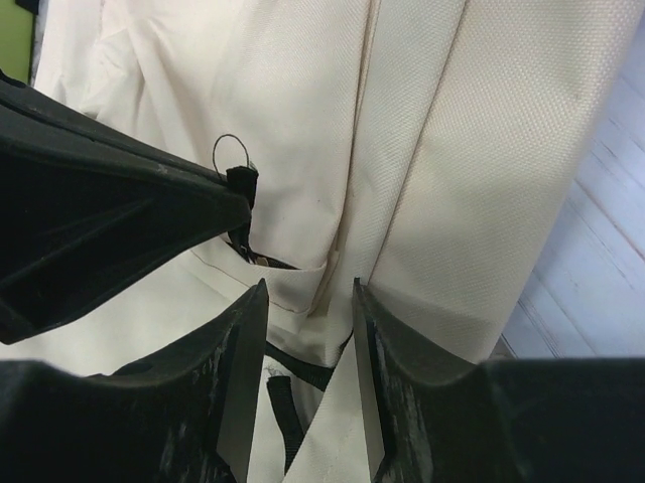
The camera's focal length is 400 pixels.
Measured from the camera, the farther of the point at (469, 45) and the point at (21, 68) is the point at (21, 68).
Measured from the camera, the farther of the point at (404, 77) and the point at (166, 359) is the point at (404, 77).
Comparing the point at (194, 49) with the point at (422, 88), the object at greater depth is the point at (194, 49).
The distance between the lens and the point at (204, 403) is 7.2 centimeters.
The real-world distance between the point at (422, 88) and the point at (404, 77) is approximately 0.8 centimeters.
